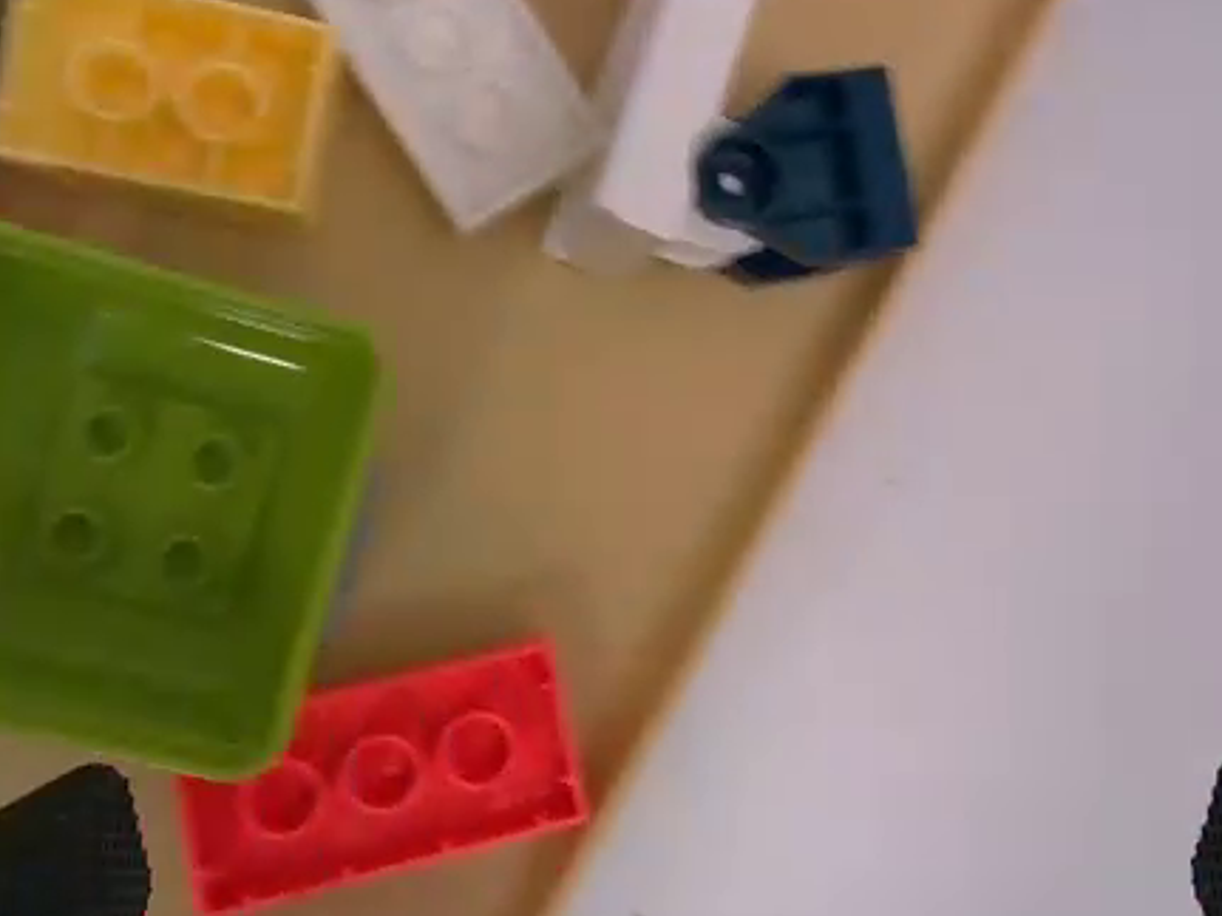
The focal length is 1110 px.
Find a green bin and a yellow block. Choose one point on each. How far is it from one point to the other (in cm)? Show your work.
Green bin: at (80, 497), depth ~ 15.9 cm
Yellow block: at (165, 89), depth ~ 17.5 cm
Offset in the image plane ~ 6.4 cm
Depth offset = 17.5 - 15.9 = 1.6 cm
Distance = sqrt(offset in the image plane**2 + depth offset**2) = sqrt(6.4**2 + 1.6**2) = 6.6 cm
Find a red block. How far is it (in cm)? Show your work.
Location: (387, 775)
Opposite edges: (181, 826), (572, 728)
Span in the image = sqrt((572 - 181)**2 + (826 - 728)**2) = 403 px
Real span ~ 6.5 cm
Depth = focal length * real span / span in the image = 1110 * 6.5 / 403 = 17.9 cm
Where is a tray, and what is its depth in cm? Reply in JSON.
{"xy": [520, 384], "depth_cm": 20.6}
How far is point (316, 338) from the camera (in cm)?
16.0
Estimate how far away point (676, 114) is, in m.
0.17
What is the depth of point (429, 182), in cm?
19.2
